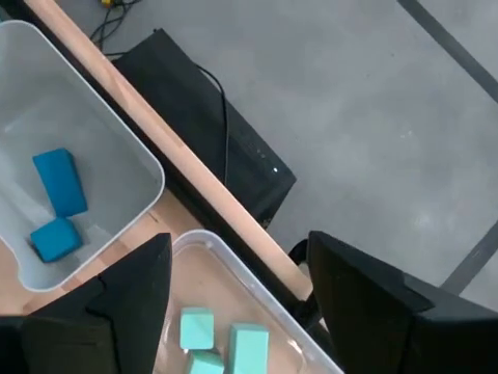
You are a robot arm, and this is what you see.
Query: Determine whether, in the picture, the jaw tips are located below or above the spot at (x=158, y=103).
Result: In the picture, the jaw tips are below the spot at (x=158, y=103).
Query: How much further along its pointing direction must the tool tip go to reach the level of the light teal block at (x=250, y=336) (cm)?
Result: 14.2 cm ahead.
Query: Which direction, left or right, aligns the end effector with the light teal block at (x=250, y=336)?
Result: Looks like right.
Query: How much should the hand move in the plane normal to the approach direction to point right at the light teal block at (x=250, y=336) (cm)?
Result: Go 2.4 cm to the right and 17.7 cm down.
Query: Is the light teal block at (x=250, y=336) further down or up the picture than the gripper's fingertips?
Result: The light teal block at (x=250, y=336) is further down in the picture.
